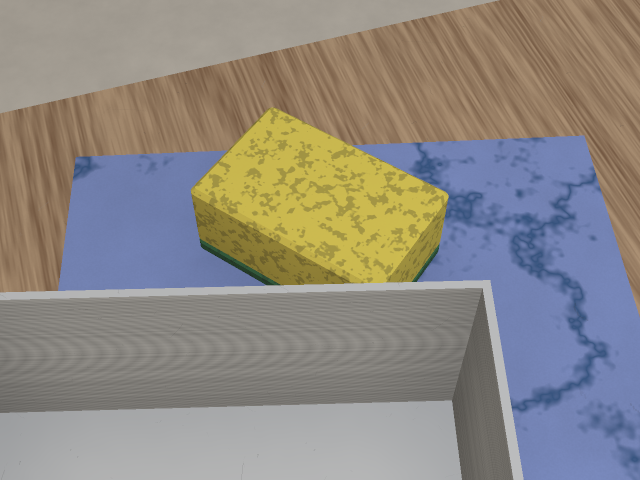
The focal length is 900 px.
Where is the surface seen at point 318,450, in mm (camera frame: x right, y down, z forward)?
(-1, 79, 341)

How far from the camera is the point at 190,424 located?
347mm

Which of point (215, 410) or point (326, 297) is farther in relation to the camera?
point (215, 410)

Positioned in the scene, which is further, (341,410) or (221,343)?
(341,410)

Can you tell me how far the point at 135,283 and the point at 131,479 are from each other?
89 millimetres

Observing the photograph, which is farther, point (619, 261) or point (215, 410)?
point (619, 261)

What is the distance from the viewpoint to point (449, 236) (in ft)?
1.322

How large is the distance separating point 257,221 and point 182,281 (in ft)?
0.176

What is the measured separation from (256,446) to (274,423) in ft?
0.037

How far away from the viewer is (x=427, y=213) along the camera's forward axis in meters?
0.359

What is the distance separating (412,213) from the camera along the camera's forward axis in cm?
35.9

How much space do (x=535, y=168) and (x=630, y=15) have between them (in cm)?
12.9

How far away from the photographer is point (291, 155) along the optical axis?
1.236 feet

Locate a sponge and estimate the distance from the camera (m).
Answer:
(315, 209), 0.360 m

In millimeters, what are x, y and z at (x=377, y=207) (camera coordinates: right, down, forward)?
(23, -13, 361)

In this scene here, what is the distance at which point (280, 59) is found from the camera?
1.547ft

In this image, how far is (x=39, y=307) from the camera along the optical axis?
0.288 m

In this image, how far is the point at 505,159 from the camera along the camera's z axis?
429mm
